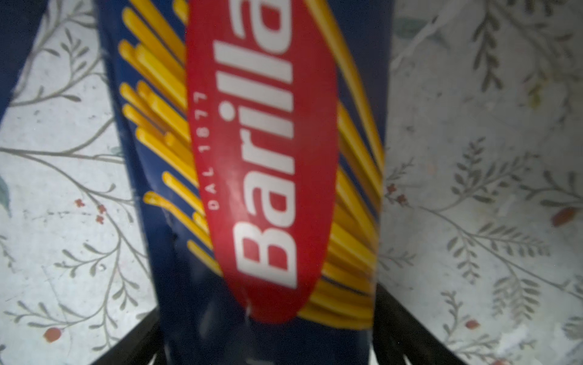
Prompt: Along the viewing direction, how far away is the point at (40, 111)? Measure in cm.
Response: 8.3

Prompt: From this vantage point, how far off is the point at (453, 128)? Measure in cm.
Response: 8.2

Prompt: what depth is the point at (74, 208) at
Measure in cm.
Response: 9.1

